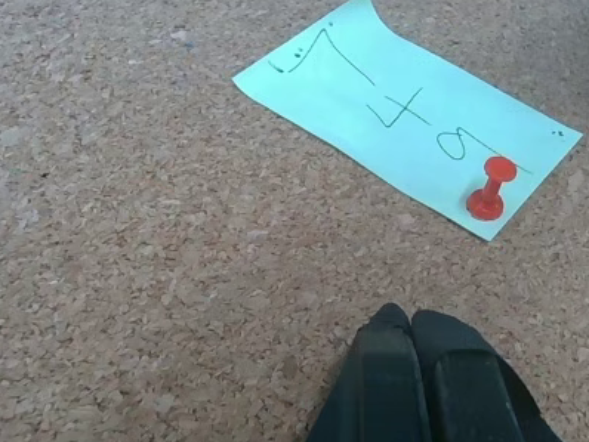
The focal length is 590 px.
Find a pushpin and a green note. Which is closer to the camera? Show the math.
Pushpin: pixel (490, 191), depth ≈ 12.4 cm
Green note: pixel (401, 110), depth ≈ 14.8 cm
Depths: 12.4 < 14.8
Answer: pushpin
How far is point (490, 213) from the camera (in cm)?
12.8
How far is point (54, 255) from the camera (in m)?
0.107
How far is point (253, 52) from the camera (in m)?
0.155
